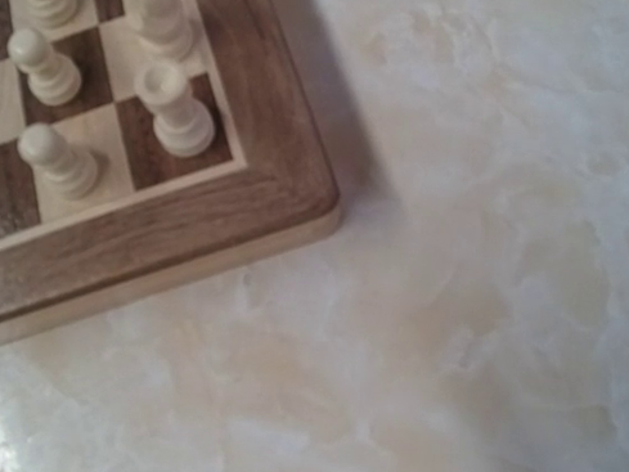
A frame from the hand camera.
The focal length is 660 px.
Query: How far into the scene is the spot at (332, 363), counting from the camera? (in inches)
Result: 7.6 in.
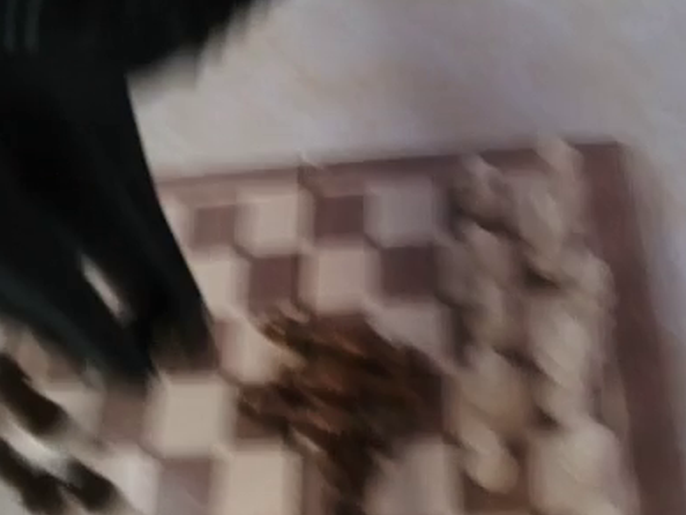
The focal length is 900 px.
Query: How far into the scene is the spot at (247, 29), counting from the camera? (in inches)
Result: 20.6 in.
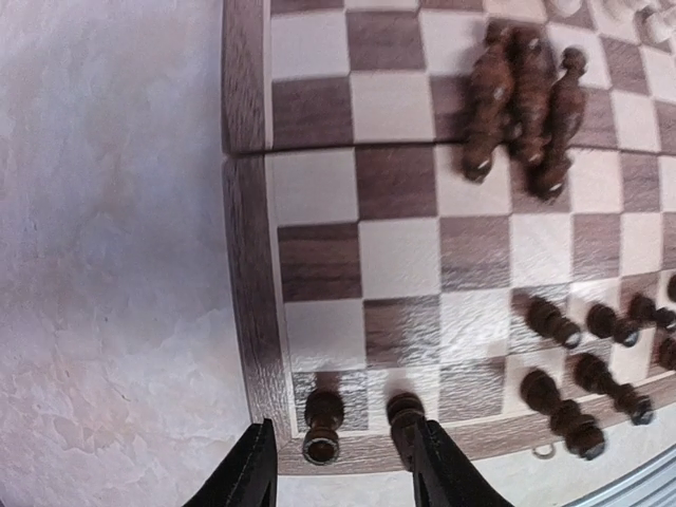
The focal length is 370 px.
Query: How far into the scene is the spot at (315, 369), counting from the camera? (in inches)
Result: 5.8 in.
